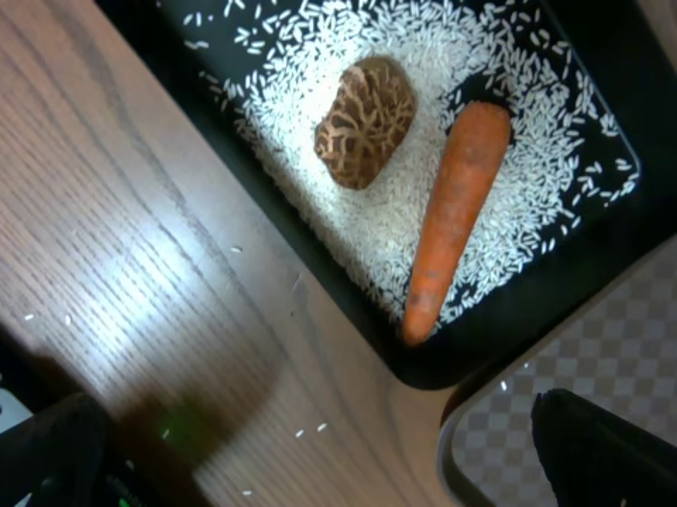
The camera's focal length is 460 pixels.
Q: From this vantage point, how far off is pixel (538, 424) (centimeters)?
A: 9.8
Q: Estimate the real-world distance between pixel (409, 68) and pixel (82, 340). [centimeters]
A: 24.3
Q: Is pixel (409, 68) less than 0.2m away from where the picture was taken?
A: No.
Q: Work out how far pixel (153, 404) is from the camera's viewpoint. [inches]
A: 11.0
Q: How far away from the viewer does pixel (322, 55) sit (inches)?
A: 9.3
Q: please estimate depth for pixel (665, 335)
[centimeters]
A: 28.4
